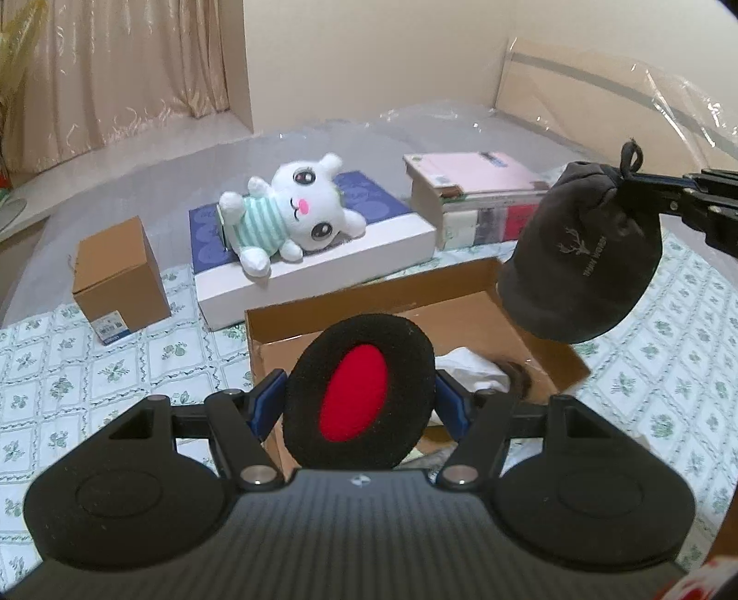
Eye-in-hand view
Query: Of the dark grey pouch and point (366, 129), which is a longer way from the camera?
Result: point (366, 129)
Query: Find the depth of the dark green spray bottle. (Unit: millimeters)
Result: not in frame
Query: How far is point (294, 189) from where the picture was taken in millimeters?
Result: 414
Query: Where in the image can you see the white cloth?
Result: (471, 369)
